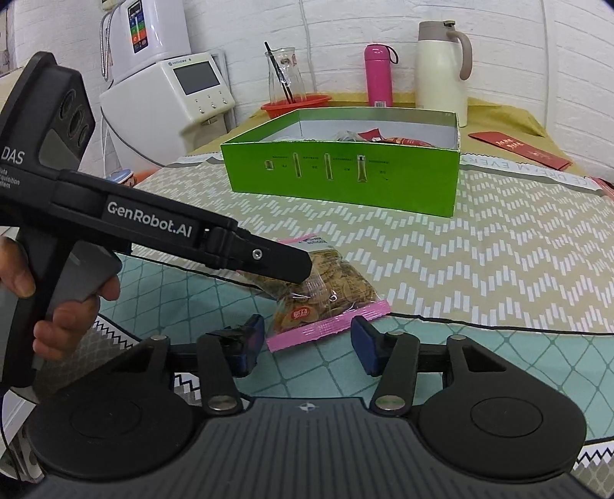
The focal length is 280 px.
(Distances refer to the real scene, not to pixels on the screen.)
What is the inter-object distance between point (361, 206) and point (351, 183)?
0.089 ft

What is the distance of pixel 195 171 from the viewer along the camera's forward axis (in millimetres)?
484

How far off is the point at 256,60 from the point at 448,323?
34.87 inches

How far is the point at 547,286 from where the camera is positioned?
0.540ft

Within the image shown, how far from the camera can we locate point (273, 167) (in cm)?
31.9

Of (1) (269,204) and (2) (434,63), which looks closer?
(1) (269,204)

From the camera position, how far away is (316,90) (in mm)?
740

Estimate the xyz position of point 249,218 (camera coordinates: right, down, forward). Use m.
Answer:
(-0.064, -0.033, 0.305)

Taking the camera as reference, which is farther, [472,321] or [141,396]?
[472,321]

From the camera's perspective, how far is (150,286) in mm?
237

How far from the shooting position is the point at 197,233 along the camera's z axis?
106mm

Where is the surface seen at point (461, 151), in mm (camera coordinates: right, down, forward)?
(258, -165, 412)

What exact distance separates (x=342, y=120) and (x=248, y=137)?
0.171 metres

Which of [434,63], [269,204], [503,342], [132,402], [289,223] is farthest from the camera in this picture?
[434,63]

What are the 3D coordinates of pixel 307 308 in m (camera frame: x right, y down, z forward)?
(0.000, 0.034, 0.166)

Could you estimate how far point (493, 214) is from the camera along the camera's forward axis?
0.251 metres

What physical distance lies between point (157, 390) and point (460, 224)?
27.0cm

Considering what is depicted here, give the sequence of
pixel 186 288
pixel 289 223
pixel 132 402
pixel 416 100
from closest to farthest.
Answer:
pixel 132 402 < pixel 186 288 < pixel 289 223 < pixel 416 100

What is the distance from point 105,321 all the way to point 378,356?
23.6 centimetres

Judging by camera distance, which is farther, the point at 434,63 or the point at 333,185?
the point at 434,63

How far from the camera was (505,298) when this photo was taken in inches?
6.60

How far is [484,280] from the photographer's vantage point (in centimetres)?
18.5

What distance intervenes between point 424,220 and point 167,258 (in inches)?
10.20
